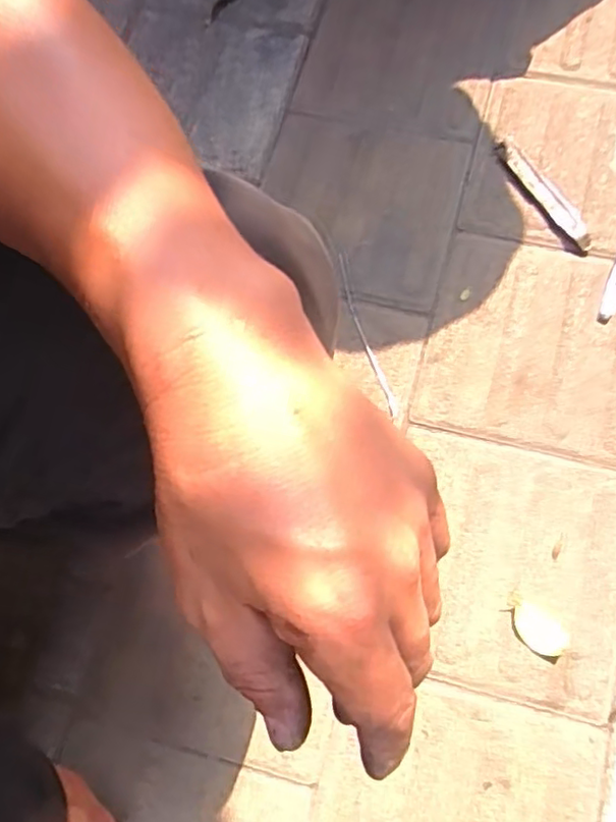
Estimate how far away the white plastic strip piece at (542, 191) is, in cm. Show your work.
Endpoints: (496, 142), (589, 248)
True span ≈ 16.8 cm
Span in the image = √((589 − 496)² + (248 − 142)²) = 141 px
Focal length ≈ 630 px
Depth = focal length × true span / span in the image = 630 × 16.8 / 141 = 75.1 cm
